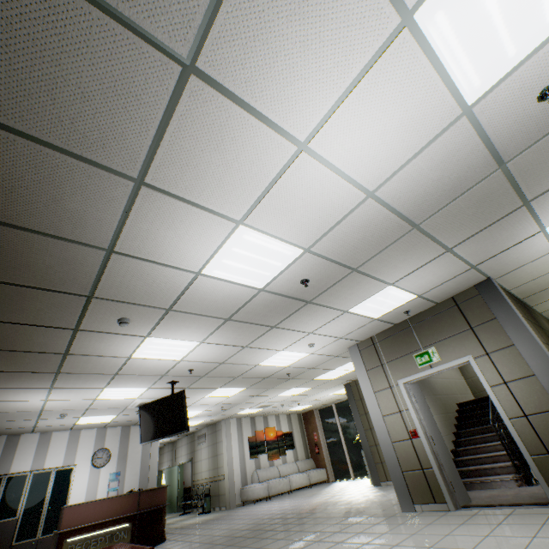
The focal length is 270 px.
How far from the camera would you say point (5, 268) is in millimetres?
2877

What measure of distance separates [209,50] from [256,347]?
5.28m

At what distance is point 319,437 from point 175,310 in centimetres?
1362

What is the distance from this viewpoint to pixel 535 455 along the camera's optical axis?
4109mm

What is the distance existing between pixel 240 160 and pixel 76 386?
21.4 feet

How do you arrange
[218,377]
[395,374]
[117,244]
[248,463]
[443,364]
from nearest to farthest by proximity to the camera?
1. [117,244]
2. [443,364]
3. [395,374]
4. [218,377]
5. [248,463]

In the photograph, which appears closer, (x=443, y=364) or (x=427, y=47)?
(x=427, y=47)

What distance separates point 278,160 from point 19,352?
5066 millimetres

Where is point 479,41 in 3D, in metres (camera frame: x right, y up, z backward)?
(1.43, 1.62, -1.91)

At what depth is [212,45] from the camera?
168 cm

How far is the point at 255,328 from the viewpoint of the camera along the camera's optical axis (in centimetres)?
515

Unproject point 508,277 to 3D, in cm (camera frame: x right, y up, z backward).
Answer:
(445, -6, -523)

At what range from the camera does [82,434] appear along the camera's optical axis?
31.3 ft

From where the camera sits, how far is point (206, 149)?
220cm

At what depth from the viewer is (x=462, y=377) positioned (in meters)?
10.2

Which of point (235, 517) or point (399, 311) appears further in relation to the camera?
point (235, 517)

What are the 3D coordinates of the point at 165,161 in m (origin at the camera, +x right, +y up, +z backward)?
(-0.88, 0.91, -2.22)

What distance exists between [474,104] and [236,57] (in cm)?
199

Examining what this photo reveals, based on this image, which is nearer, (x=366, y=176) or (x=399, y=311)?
(x=366, y=176)

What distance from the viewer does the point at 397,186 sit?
2.87 metres

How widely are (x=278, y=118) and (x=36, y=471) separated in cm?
1158

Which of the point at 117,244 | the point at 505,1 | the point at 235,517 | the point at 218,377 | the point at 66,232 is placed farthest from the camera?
the point at 235,517

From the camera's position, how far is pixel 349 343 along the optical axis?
6.86m
